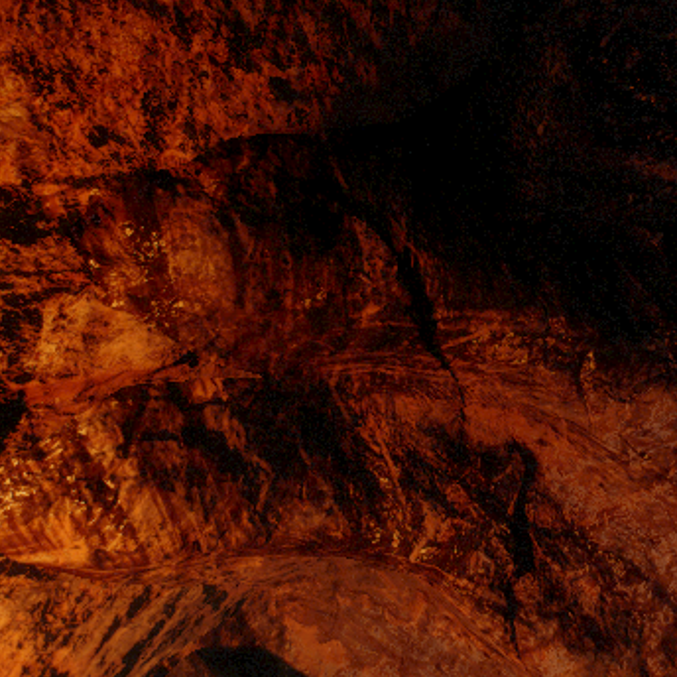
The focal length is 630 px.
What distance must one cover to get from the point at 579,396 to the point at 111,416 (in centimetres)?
163

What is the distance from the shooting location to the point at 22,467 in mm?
2110

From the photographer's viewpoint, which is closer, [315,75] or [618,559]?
[315,75]

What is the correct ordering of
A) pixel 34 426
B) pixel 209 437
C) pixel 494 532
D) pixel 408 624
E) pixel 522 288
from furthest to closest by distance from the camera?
pixel 408 624 → pixel 494 532 → pixel 209 437 → pixel 522 288 → pixel 34 426

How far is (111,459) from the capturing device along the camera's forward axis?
7.36 feet

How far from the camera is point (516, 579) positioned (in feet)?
8.39

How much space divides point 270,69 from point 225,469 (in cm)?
145

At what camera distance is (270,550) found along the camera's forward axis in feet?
9.05

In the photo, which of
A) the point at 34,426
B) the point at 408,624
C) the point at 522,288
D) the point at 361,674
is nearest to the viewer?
the point at 34,426

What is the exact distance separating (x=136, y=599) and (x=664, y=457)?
2.26 metres

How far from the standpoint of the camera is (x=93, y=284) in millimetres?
1825

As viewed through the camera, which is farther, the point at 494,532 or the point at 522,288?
the point at 494,532

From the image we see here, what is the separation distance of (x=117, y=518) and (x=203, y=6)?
5.41ft

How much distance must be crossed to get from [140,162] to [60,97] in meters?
0.22

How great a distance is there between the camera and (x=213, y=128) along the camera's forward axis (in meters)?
1.68

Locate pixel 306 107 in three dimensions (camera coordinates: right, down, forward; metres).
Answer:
(-0.09, -0.66, 1.77)

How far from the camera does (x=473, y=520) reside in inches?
104

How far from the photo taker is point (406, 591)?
3145 mm

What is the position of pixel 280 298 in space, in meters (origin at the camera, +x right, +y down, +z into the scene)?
(-0.17, -0.14, 2.03)

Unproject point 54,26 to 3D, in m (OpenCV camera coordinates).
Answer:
(-0.59, -0.67, 1.38)

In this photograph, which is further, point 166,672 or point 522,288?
point 166,672

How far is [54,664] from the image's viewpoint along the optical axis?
9.33ft

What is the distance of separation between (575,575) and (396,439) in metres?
0.90
